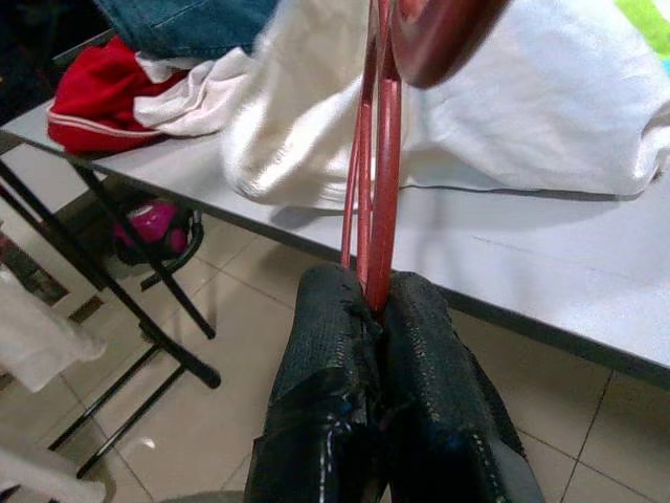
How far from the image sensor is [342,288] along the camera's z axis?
0.077 m

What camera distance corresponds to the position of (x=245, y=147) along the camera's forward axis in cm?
24.1

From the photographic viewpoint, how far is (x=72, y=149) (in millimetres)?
523

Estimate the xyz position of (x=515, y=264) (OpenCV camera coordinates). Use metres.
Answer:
(0.095, 0.009, 0.221)

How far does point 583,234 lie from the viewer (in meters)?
0.223

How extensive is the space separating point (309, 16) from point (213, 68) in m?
0.270

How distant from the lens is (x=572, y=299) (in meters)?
0.201

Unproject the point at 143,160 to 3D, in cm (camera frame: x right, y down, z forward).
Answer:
(-20.7, -9.4, 46.0)

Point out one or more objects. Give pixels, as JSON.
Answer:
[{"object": "red wire hanger", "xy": [379, 189]}]

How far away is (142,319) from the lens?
114.8 centimetres

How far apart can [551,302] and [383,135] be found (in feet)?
0.538

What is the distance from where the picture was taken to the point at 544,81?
0.655 feet

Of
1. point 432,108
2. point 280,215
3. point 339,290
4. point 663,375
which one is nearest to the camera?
point 339,290

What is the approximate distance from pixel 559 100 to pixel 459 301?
4.29 inches

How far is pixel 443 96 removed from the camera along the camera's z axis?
0.720 feet

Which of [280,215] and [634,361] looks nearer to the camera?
[634,361]

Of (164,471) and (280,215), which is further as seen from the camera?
(164,471)

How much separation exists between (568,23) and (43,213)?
99.3cm
